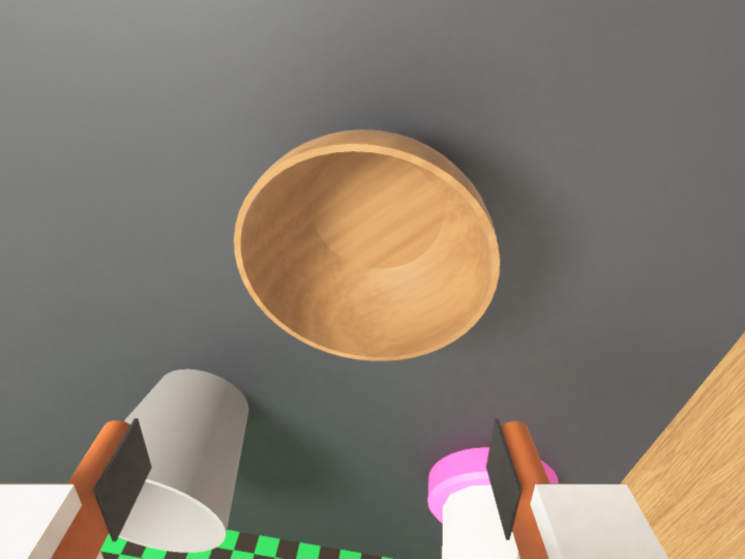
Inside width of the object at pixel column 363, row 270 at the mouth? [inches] Approx. 3.7 in.
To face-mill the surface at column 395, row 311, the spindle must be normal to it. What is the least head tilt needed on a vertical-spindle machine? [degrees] Approx. 62°.
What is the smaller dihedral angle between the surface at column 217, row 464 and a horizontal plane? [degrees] Approx. 81°.
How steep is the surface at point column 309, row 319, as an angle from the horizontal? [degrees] Approx. 81°.
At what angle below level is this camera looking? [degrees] Approx. 51°.
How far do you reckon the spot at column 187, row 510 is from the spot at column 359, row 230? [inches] Approx. 8.6 in.
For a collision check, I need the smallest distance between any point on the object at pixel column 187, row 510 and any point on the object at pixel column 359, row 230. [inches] Approx. 4.2 in.
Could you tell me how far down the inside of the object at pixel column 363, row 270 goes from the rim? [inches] Approx. 1.6 in.
